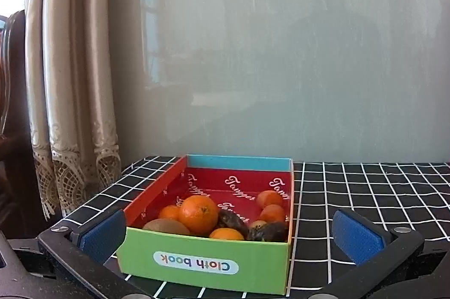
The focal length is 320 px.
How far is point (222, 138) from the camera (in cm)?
71.5
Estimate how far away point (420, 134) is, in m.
0.606
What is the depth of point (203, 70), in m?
0.695
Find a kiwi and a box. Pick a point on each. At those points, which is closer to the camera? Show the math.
Kiwi: at (162, 225), depth ≈ 29.4 cm
Box: at (255, 267), depth ≈ 25.6 cm
Compare the depths: 25.6 < 29.4
Closer: box
